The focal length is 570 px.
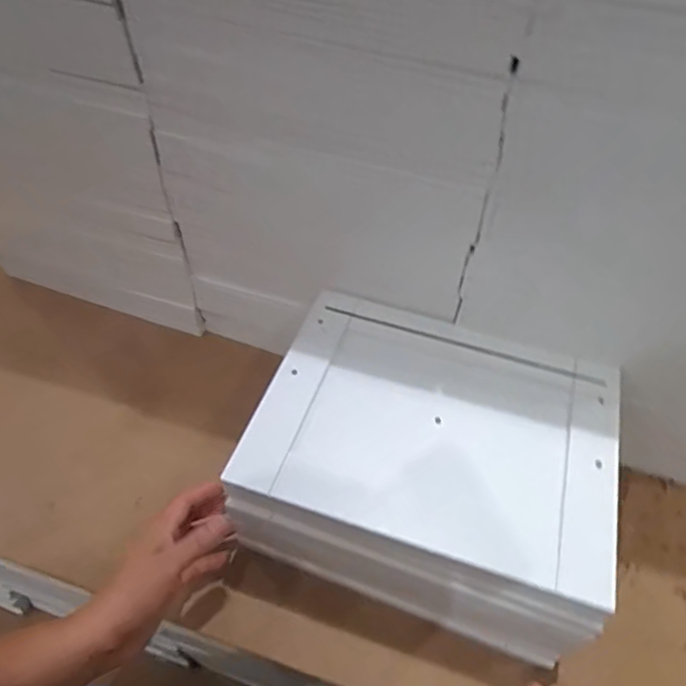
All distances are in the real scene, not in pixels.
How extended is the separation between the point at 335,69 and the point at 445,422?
0.284 meters

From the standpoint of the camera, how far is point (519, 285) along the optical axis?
482 millimetres

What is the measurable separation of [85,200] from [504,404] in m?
0.475

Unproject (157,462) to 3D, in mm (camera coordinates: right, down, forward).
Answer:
(-185, 119, 581)

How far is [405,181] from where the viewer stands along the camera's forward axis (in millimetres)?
456

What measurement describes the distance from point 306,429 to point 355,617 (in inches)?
6.90

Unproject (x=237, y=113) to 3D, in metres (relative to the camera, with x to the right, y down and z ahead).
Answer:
(-0.086, -0.188, 0.464)

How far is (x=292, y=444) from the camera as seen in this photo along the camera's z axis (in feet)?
1.488

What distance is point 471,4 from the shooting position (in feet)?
1.113

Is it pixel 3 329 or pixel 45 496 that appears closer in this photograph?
pixel 45 496

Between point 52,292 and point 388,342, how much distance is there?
1.594 feet

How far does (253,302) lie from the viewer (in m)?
0.634

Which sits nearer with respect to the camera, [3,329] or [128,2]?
[128,2]

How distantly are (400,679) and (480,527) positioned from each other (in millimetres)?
160

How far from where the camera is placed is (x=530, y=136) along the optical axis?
15.10 inches

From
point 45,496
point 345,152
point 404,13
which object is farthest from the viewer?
point 45,496

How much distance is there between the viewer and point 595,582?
15.29 inches

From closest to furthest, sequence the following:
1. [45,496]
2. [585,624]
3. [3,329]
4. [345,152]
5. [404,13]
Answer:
[404,13], [585,624], [345,152], [45,496], [3,329]

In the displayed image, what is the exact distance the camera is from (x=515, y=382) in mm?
504

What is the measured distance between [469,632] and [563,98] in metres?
0.422

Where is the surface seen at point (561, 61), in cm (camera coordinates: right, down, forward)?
(13.5, -17.4, 34.2)

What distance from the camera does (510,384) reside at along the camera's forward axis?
502 millimetres

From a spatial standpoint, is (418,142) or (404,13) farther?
(418,142)
